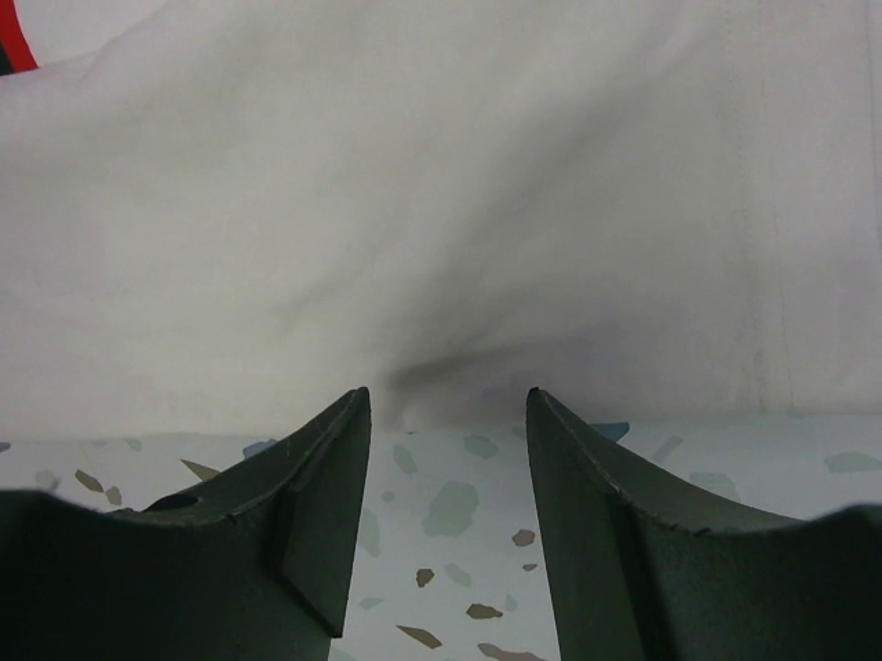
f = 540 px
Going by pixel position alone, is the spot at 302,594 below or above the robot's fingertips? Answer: The spot at 302,594 appears below the robot's fingertips in the photo.
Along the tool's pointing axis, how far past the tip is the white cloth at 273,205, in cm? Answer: The white cloth at 273,205: 5.1 centimeters.
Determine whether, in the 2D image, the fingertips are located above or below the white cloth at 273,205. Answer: The fingertips appear below the white cloth at 273,205 in the 2D image.
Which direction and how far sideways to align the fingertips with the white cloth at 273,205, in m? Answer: From here, 0.051 meters to the left.
